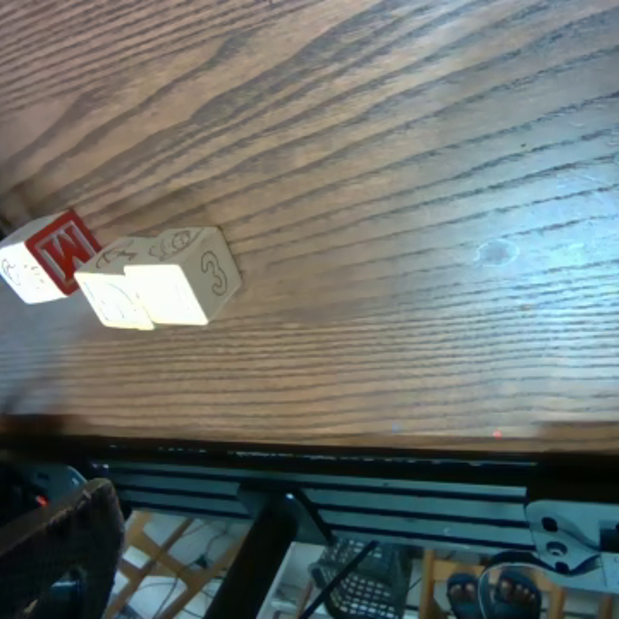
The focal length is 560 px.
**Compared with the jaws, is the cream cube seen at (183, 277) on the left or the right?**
left

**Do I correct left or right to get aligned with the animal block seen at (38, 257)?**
left

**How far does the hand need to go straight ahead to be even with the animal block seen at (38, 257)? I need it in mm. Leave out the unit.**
154

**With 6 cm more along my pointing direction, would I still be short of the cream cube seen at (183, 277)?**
Yes

